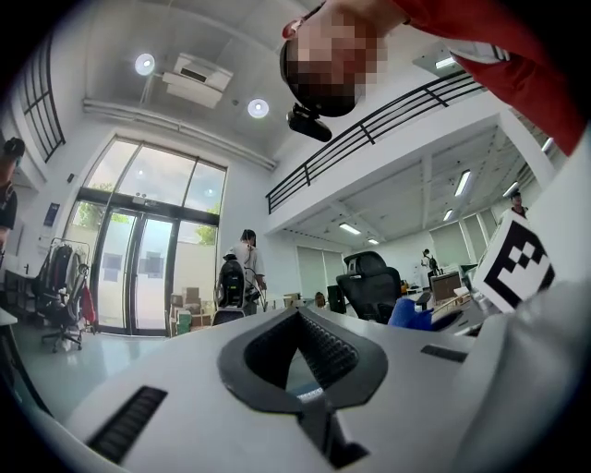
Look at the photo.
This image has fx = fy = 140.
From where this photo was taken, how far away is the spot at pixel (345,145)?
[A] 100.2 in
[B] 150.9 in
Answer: [A] 100.2 in
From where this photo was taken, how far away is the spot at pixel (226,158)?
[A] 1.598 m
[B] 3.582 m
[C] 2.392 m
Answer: [B] 3.582 m
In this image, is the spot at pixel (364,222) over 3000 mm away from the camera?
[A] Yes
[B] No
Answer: [A] Yes
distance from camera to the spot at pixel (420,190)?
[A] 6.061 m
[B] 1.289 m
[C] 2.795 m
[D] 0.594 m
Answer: [C] 2.795 m
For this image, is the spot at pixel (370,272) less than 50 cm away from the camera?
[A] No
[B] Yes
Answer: [A] No
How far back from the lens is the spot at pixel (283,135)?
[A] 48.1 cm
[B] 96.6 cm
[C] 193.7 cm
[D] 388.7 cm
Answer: [D] 388.7 cm
